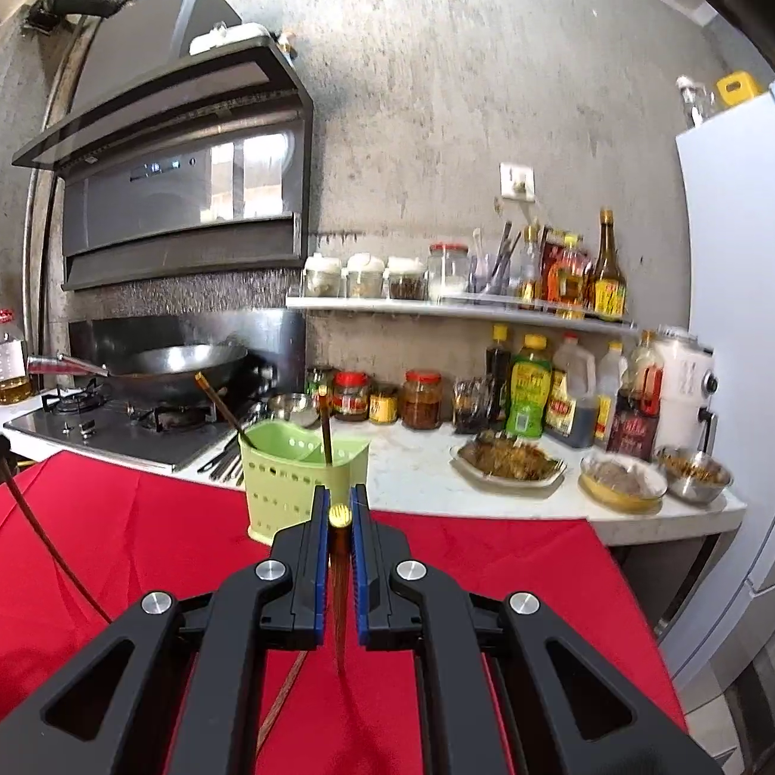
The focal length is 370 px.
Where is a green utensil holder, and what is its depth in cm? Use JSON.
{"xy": [284, 477], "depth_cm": 39.1}
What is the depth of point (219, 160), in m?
0.760
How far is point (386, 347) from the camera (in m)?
0.885
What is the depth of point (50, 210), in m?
0.966
